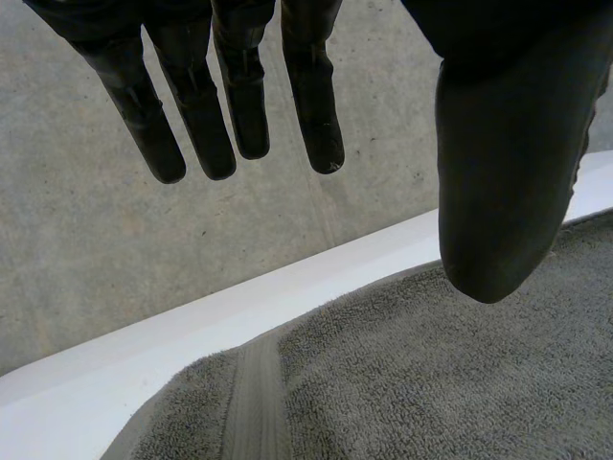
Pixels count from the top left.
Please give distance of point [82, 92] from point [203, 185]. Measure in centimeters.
roughly 21.6 cm
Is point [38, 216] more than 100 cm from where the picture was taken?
nope
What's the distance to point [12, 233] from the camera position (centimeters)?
Depth: 53.1 cm.
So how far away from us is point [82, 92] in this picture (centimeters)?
Depth: 54.7 cm.
